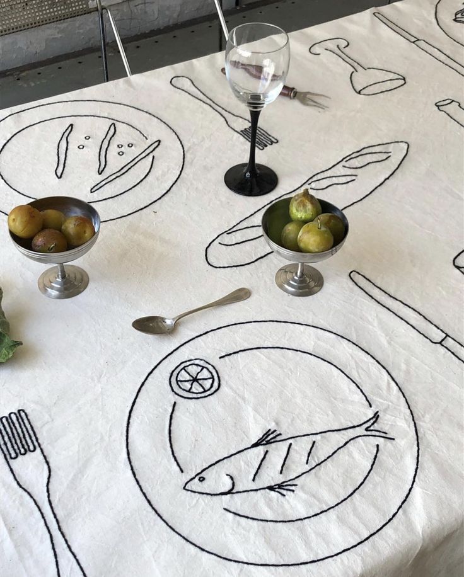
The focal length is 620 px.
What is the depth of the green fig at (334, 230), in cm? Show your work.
Opposite edges: (322, 213), (340, 242)
Physical span ≈ 4.8 cm
Span in pixels = √((340 − 322)² + (242 − 213)²) = 34 px
Distance from the camera = focal length × physical span / span in pixels = 620 × 4.8 / 34 = 87.5 cm
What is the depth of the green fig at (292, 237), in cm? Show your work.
Opposite edges: (294, 221), (289, 250)
Physical span ≈ 4.2 cm
Span in pixels = √((294 − 289)² + (250 − 221)²) = 29 px
Distance from the camera = focal length × physical span / span in pixels = 620 × 4.2 / 29 = 89.8 cm
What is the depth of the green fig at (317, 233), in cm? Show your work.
Opposite edges: (297, 237), (333, 237)
Physical span ≈ 4.9 cm
Span in pixels = 333 − 297 = 36 px
Distance from the camera = focal length × physical span / span in pixels = 620 × 4.9 / 36 = 84.4 cm
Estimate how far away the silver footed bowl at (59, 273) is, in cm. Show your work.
Opposite edges: (55, 196), (55, 299)
Physical span ≈ 15.3 cm
Span in pixels = 299 − 196 = 103 px
Distance from the camera = focal length × physical span / span in pixels = 620 × 15.3 / 103 = 92.1 cm
